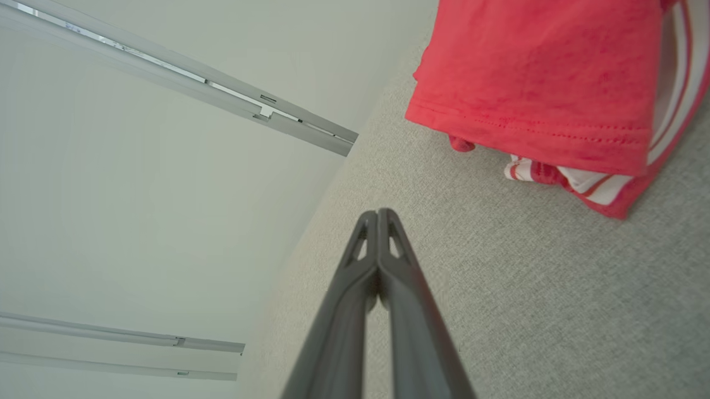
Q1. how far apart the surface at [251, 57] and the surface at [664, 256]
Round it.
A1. Around 74 cm, point to point.

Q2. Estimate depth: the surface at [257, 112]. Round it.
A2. About 74 cm.

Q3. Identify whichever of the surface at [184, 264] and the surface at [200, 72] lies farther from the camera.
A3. The surface at [184, 264] is further.

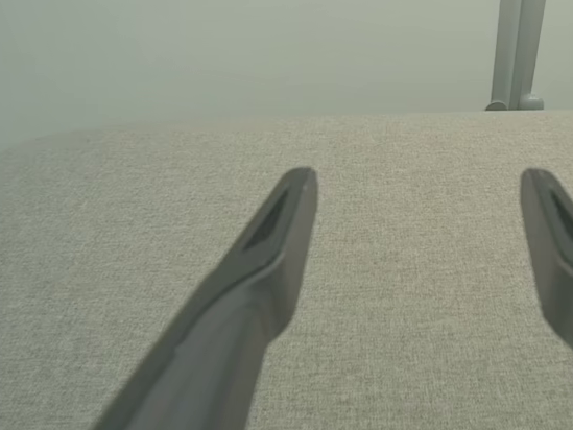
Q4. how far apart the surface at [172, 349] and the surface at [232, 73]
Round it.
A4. Around 75 cm, point to point.

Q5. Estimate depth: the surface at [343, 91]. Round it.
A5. About 77 cm.

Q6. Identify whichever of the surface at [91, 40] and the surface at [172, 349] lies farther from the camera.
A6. The surface at [91, 40] is further.

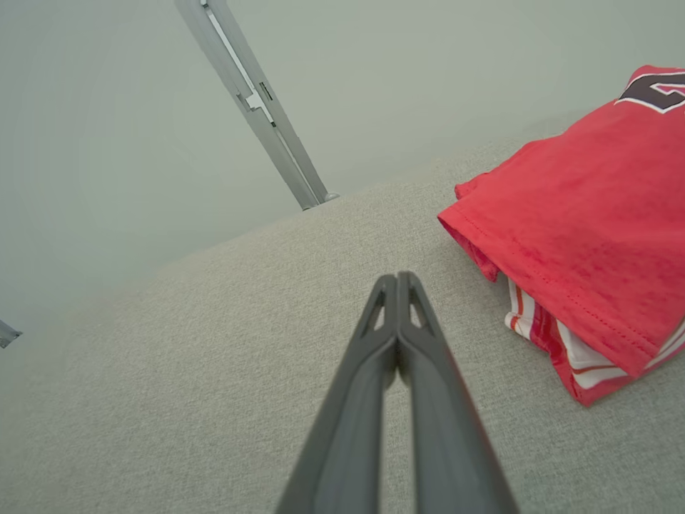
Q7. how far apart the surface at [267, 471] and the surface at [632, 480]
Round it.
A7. Around 20 cm, point to point.

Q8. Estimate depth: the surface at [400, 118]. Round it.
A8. About 72 cm.

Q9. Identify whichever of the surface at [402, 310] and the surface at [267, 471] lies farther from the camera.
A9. The surface at [267, 471] is further.

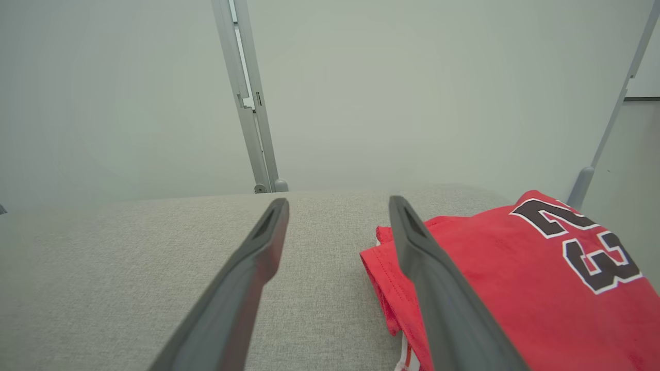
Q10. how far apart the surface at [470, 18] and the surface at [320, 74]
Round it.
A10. Around 38 cm, point to point.

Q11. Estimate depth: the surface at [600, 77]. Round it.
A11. About 63 cm.

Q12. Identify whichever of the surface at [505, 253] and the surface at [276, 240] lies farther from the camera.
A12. The surface at [505, 253] is further.

